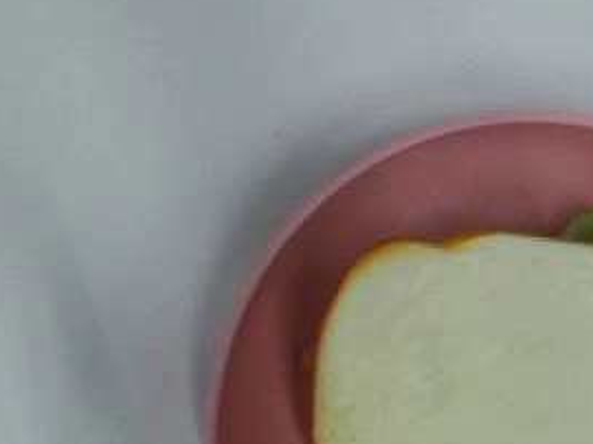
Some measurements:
From the surface at 266,376, how far is the surface at 161,427? Tell me briefly.
I'd say 3.6 cm.
Compare the surface at 420,333 with the surface at 572,36: which one is closer to the camera? Tell me briefly.
Looks like the surface at 420,333.
For this image, determine the depth of the surface at 319,280. Tell me briefly.
It's 32.6 cm away.
depth from camera for the surface at 337,102
Tell me briefly.
That's 34.8 cm.
